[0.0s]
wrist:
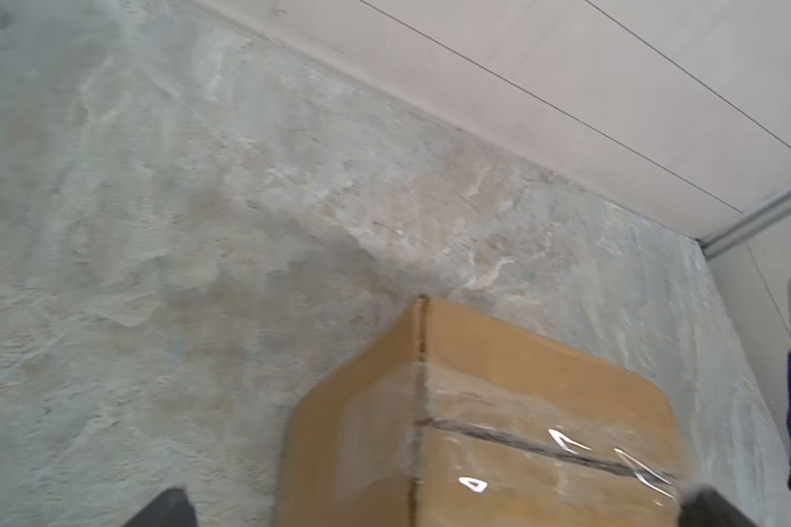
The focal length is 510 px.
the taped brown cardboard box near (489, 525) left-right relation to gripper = Right.
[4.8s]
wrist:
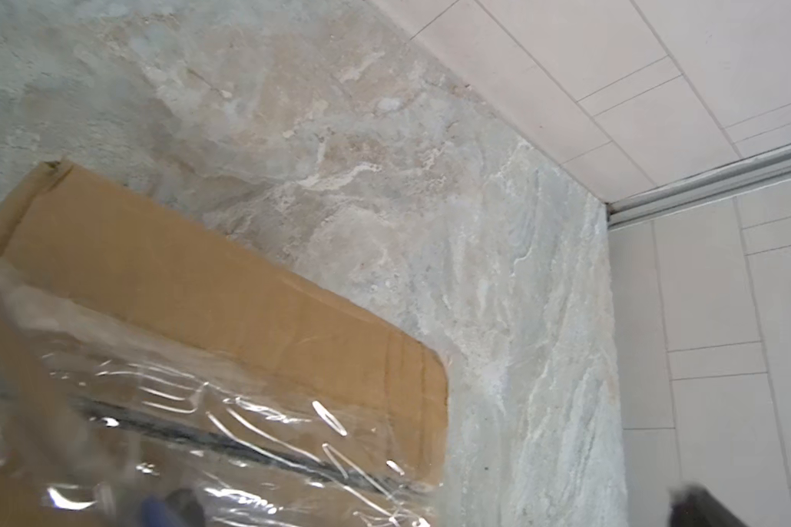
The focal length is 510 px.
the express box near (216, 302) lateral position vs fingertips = 74 millimeters left.
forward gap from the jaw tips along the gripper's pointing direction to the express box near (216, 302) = 88 millimeters.
